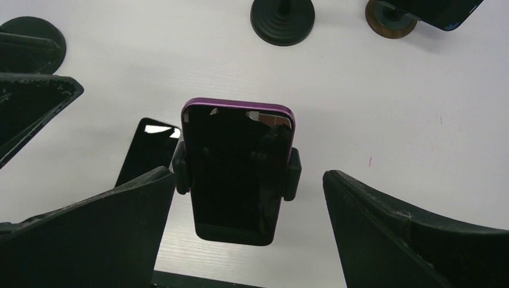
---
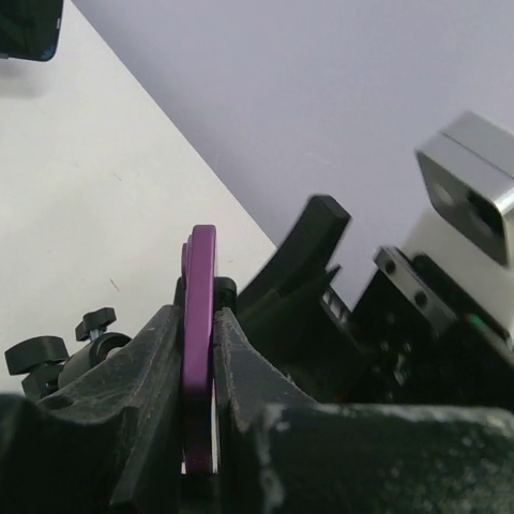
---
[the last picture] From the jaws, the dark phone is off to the left as seen in the photo.
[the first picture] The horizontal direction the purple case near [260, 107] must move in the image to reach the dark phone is right.
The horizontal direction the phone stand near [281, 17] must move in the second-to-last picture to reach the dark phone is right.
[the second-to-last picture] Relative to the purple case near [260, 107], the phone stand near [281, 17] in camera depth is farther.
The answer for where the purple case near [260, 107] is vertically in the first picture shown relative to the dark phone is down.
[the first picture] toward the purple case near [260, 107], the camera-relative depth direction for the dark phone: closer
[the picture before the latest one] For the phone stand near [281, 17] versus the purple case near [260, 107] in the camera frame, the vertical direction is up.
